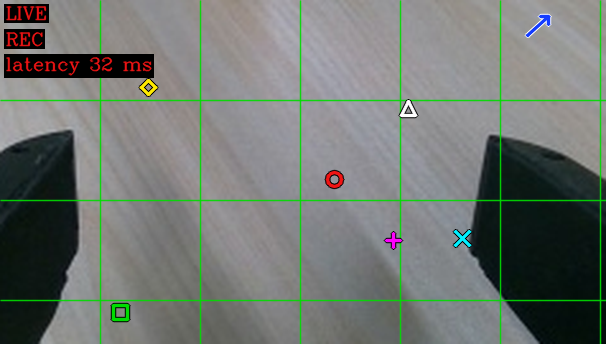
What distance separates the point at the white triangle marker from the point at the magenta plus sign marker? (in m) It's about 0.036 meters.
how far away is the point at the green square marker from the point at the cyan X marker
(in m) It comes to 0.082 meters.
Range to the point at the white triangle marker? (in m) 0.151 meters.
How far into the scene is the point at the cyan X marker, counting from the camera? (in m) 0.140 meters or so.
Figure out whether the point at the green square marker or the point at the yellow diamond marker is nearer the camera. The point at the green square marker, it seems.
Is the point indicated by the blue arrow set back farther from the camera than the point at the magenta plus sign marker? yes
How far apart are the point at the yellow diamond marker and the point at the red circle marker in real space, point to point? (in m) approx 0.055 meters
